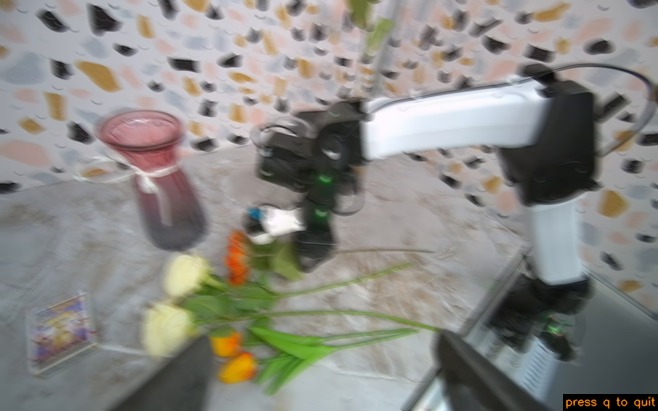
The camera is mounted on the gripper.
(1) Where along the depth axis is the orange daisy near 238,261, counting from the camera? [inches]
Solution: 14.1 inches.
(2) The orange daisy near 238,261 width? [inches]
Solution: 1.5 inches.
